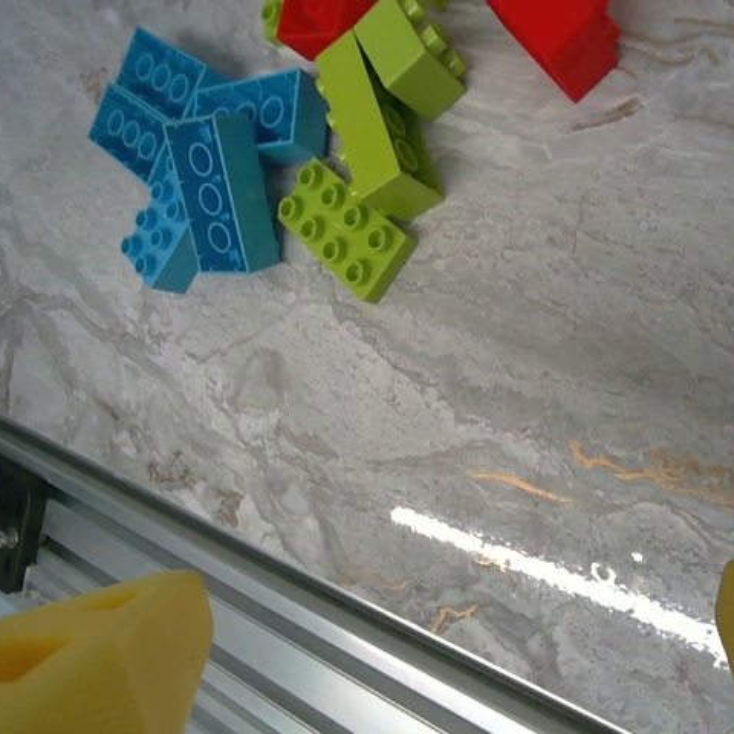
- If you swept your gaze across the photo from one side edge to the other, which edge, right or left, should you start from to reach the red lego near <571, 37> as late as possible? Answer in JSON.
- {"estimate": "left"}
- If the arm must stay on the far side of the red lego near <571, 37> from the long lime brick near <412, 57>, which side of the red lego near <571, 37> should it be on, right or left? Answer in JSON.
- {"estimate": "right"}
